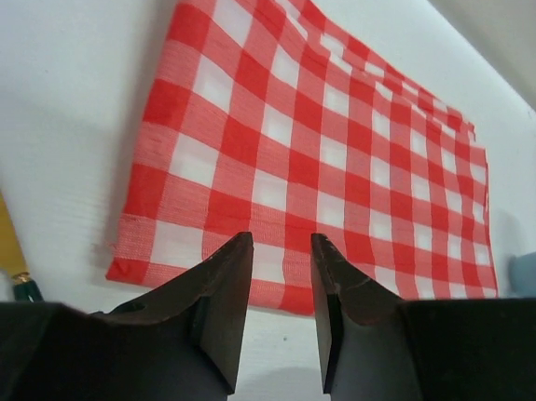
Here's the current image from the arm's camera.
Q1. Determine the left-right offset of the cloth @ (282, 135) from the fingertips. (Unit: inches) Leave out the unit. Count left as positive.
A1. +0.3

Q2. How deep is the cloth relative to the fingertips, in the gripper's pointing direction (inches)? Leave out the unit.
A2. 5.6

